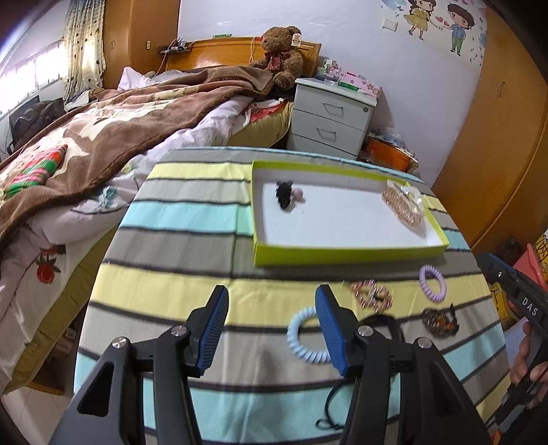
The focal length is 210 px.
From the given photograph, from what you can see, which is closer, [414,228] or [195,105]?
[414,228]

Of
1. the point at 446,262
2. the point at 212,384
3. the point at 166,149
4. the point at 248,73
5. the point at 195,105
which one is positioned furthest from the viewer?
the point at 248,73

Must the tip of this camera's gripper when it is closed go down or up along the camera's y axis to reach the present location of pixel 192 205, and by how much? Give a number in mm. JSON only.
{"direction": "up", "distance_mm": 72}

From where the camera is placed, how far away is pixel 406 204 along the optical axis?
0.268 meters

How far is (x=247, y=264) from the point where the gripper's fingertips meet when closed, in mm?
79

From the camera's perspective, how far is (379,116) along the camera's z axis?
1.088 metres

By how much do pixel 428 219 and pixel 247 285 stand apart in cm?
29.2

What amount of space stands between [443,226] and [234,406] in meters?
0.430

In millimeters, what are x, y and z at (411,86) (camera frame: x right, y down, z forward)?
(887, -942, 850)

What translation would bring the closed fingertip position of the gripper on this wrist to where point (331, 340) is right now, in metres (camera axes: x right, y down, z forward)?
(0.028, 0.013, -0.046)

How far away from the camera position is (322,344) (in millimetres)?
162

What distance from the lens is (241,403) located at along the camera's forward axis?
121 mm

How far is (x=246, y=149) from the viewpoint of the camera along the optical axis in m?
0.364

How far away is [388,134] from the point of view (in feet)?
3.502

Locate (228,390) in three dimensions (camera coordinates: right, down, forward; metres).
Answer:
(-0.032, 0.119, 0.127)

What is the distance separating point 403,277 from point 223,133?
61.0 cm

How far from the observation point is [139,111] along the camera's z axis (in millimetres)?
691

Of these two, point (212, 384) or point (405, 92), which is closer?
point (212, 384)

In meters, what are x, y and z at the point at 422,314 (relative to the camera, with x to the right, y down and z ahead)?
(0.176, 0.092, 0.185)

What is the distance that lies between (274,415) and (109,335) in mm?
157

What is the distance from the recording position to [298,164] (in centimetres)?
28.7

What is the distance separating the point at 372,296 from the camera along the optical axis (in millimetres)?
194

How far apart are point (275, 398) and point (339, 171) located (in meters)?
0.300

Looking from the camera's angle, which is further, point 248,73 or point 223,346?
point 248,73

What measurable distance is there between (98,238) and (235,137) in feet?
1.929

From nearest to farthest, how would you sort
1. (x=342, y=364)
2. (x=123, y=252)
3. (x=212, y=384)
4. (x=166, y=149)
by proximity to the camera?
(x=342, y=364), (x=212, y=384), (x=123, y=252), (x=166, y=149)

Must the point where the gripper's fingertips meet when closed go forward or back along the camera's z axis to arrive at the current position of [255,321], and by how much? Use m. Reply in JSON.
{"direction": "forward", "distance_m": 0.039}
